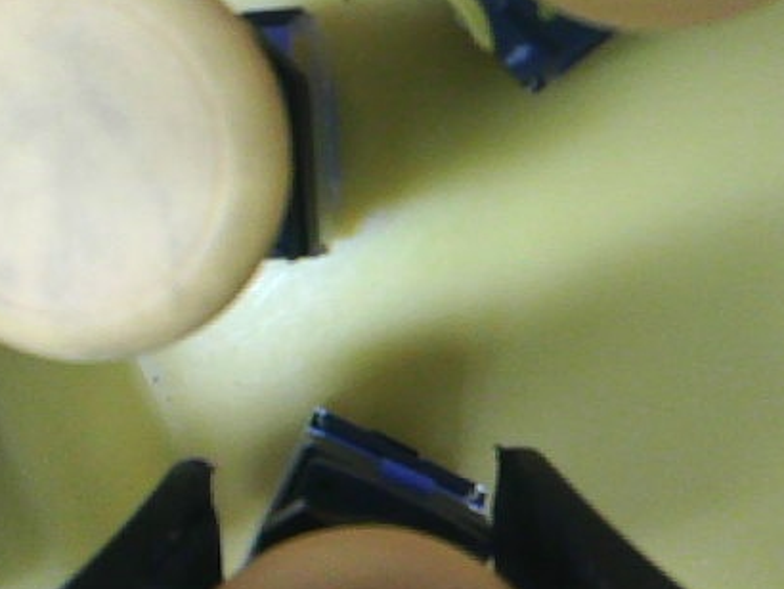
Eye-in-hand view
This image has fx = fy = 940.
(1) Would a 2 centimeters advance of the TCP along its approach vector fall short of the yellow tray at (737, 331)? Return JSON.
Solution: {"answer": true}
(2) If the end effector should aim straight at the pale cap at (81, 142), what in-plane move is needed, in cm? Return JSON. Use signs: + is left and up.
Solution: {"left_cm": 2.7, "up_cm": 5.2}
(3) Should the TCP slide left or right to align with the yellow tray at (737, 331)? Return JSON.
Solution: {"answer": "right"}
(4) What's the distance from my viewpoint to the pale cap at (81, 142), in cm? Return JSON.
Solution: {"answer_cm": 8.4}
